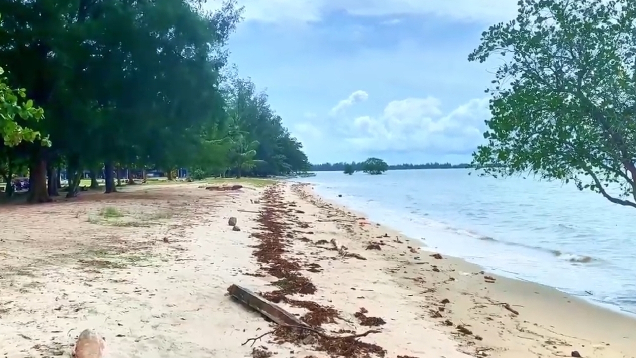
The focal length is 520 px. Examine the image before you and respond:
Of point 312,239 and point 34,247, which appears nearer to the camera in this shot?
point 34,247

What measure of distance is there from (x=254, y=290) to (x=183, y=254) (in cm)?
237

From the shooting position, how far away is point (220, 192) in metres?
30.4

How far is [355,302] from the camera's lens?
270 inches

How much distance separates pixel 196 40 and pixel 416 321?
18457mm

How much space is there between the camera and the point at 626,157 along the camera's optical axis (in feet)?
30.3

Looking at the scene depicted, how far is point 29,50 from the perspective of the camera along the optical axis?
18578 millimetres

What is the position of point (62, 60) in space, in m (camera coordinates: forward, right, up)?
(18.39, -8.97, 4.14)

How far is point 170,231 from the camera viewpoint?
11.6m

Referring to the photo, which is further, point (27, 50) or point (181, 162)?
point (181, 162)

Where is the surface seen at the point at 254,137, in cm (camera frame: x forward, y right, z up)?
(7569, -915, 599)

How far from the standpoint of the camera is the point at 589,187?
10773 mm

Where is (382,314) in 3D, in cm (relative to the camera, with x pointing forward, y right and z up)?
(636, 79, -165)

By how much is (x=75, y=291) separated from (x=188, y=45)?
17.7 meters

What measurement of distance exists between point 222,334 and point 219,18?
23.2 m

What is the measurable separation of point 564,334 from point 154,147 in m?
19.1

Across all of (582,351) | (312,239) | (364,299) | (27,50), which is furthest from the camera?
(27,50)

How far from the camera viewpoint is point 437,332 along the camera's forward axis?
19.2 ft

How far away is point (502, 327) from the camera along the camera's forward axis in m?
6.48

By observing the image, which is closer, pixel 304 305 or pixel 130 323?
pixel 130 323

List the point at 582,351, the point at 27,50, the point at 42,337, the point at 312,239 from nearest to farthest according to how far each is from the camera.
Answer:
1. the point at 42,337
2. the point at 582,351
3. the point at 312,239
4. the point at 27,50

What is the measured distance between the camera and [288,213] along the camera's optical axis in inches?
828

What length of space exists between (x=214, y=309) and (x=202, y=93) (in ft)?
57.9
